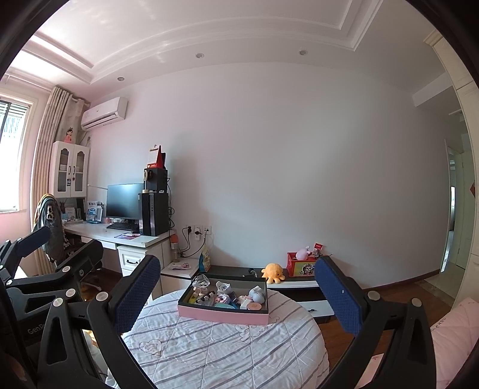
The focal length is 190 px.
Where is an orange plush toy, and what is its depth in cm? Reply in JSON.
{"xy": [273, 272], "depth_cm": 136.3}
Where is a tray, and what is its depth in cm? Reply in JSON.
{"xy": [221, 314], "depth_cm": 47.2}
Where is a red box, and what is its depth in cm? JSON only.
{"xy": [301, 264], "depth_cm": 141.8}
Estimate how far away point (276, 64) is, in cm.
157.6
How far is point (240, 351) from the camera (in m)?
0.349
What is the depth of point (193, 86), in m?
1.692
